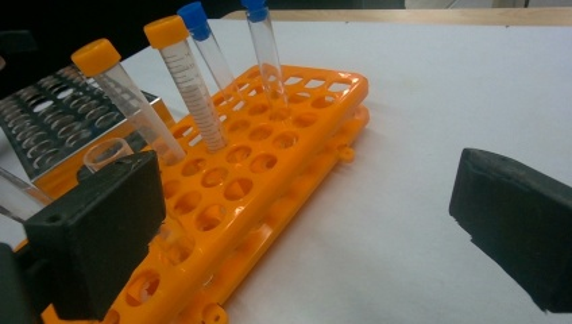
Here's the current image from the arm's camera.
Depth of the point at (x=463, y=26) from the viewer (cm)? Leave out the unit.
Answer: 34.4
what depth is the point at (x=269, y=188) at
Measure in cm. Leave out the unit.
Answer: 16.4
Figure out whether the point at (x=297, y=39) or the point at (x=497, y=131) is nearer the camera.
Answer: point at (x=497, y=131)
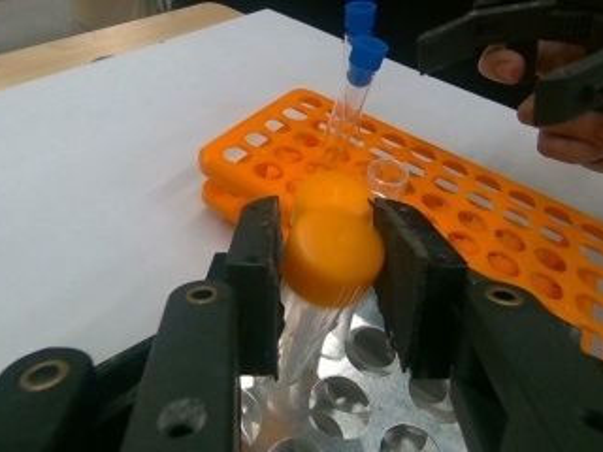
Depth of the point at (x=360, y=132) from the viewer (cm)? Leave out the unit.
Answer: 28.3
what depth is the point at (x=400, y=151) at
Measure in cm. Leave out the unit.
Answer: 27.5
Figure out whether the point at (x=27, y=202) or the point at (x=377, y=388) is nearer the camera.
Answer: point at (x=377, y=388)
